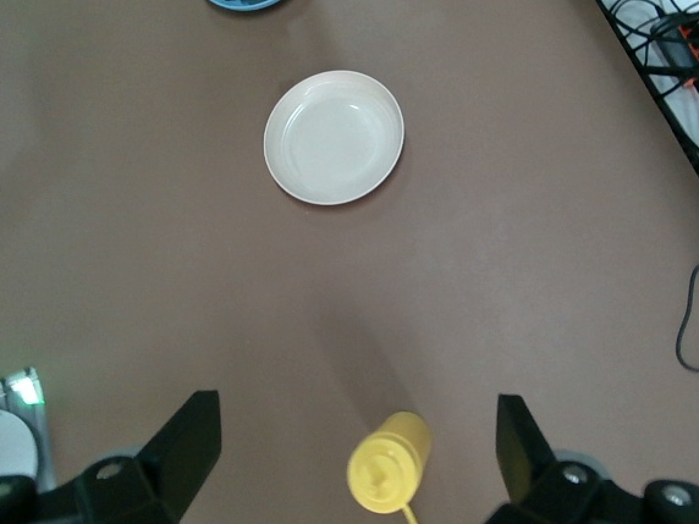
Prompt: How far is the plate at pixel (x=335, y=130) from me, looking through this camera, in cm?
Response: Around 66.9 centimetres.

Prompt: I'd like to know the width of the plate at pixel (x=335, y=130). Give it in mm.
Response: 196 millimetres or so.

